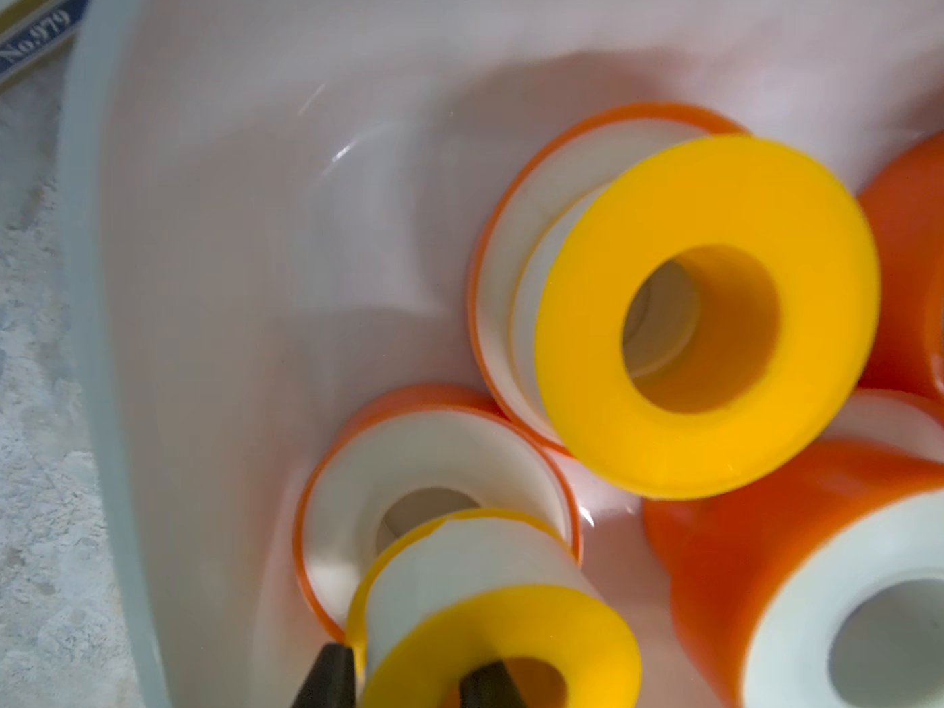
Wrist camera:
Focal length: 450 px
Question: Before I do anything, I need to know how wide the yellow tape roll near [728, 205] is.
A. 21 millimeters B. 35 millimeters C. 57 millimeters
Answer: C. 57 millimeters

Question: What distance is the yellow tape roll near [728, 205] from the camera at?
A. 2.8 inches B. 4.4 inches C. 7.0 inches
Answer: A. 2.8 inches

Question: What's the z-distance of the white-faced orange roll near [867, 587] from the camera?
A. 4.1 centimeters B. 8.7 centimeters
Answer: B. 8.7 centimeters

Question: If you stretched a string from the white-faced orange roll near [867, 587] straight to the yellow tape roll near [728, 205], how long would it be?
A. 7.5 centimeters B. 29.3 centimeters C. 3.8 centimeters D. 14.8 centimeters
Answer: A. 7.5 centimeters

